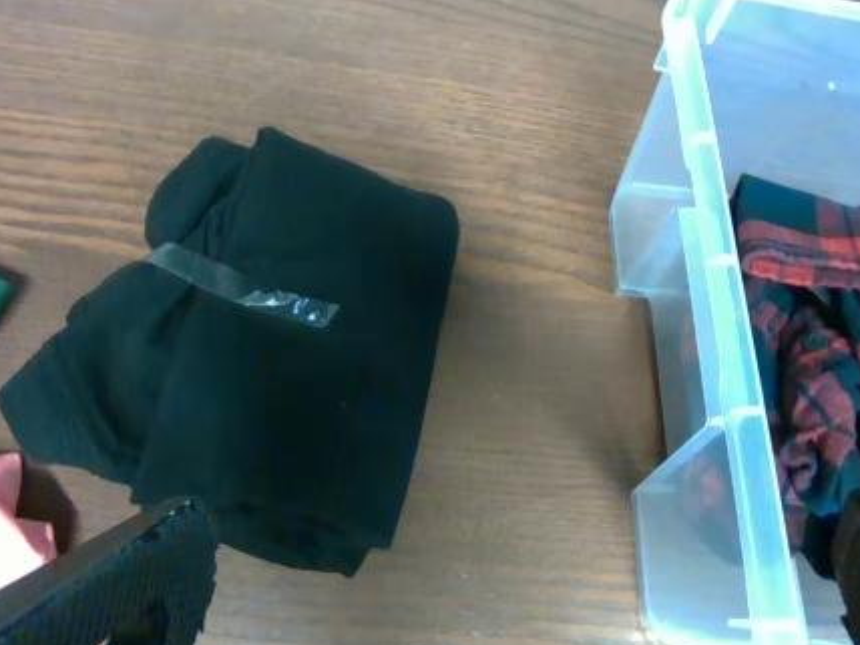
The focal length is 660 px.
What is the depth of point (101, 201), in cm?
32.2
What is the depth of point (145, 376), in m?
0.24
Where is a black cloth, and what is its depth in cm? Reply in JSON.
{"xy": [240, 406], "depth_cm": 24.4}
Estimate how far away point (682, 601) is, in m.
0.28
